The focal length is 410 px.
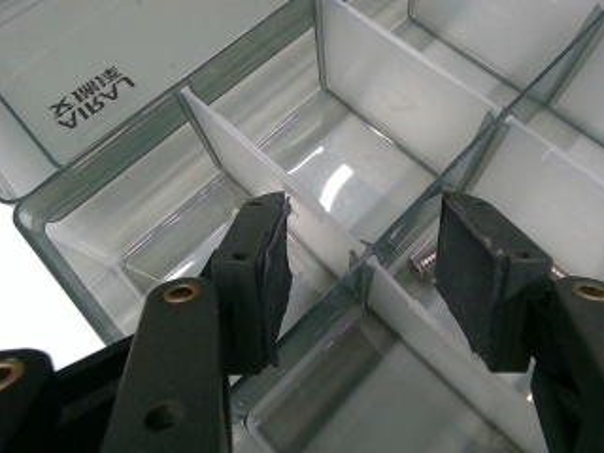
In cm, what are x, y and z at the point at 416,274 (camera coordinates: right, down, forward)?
(3.5, 1.5, 12.1)

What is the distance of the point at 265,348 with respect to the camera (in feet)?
0.244

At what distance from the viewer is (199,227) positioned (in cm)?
13.6

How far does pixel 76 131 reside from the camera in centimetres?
15.8

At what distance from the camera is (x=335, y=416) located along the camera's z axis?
110mm

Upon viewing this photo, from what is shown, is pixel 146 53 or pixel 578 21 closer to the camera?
pixel 578 21

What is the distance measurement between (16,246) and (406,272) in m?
0.128

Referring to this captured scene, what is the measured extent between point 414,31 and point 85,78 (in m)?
0.131

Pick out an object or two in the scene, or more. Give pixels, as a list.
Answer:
- white divider wall [316,221]

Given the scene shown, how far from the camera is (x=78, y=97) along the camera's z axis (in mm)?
164

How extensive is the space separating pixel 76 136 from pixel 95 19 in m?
0.059

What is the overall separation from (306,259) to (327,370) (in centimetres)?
3.3

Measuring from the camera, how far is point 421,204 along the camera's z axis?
8.5 cm

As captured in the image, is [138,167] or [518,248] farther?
[138,167]

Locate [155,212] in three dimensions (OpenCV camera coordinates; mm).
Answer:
(-48, -5, 139)

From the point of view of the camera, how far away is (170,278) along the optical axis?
130 mm

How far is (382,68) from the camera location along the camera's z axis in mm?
115

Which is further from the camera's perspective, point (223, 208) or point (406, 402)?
point (223, 208)
